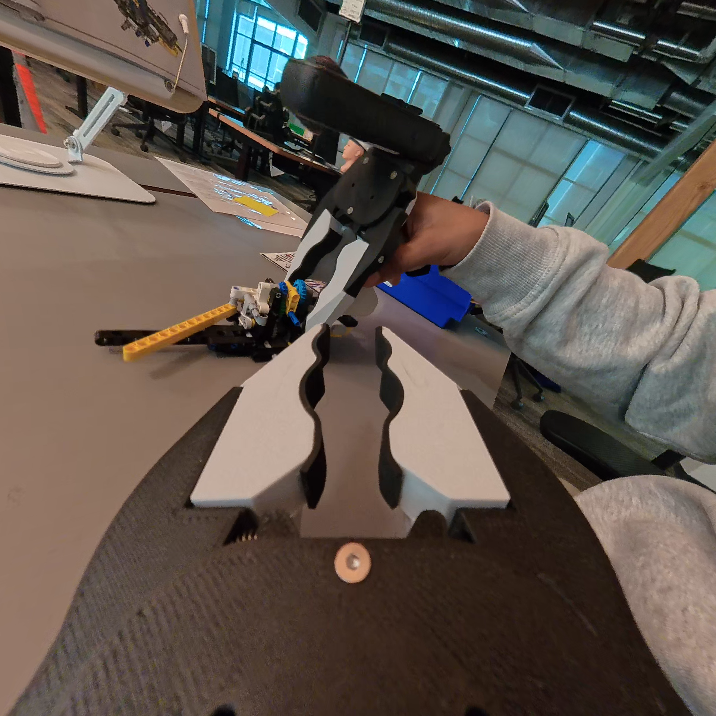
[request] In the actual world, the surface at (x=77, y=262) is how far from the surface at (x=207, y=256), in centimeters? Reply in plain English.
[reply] 13.1 centimeters
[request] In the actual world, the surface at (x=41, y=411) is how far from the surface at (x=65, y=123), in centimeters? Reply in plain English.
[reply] 426.3 centimeters
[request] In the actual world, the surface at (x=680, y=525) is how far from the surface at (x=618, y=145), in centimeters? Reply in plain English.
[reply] 676.0 centimeters
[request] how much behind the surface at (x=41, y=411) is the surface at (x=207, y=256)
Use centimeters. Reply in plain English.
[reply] Something like 21.3 centimeters.
